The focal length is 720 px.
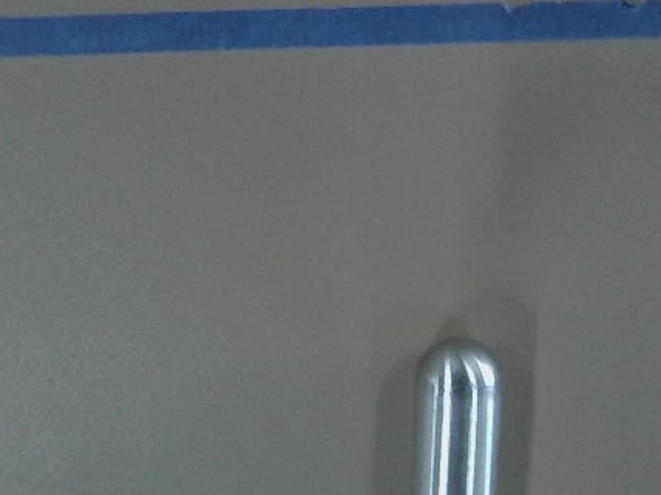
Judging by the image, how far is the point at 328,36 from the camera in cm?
18.9

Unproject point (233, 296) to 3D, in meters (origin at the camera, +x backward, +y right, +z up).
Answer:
(-0.210, -0.028, -0.014)

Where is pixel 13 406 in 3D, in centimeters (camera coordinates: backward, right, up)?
(-22.2, -9.7, -4.9)

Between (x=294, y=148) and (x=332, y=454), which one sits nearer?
(x=294, y=148)

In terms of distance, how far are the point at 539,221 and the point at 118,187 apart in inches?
4.64

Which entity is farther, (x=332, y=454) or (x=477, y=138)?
(x=332, y=454)

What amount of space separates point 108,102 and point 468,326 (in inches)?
4.66

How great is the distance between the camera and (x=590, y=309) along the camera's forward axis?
206 mm

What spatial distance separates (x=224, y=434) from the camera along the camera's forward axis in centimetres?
22.2

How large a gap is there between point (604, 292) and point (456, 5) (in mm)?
91

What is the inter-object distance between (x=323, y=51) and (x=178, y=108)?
0.042 m

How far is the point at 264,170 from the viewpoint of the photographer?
0.199 metres

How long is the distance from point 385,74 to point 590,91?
0.055 m

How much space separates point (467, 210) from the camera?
20.0 cm

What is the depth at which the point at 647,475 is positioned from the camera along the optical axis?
0.725 ft

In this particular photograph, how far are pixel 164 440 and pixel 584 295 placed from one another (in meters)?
0.134

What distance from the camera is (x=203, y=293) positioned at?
21.0 cm

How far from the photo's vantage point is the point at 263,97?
0.636 feet

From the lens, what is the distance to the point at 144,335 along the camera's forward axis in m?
0.214

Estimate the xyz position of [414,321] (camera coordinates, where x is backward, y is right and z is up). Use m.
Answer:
(-0.210, 0.025, -0.022)

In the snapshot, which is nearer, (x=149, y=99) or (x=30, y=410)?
(x=149, y=99)
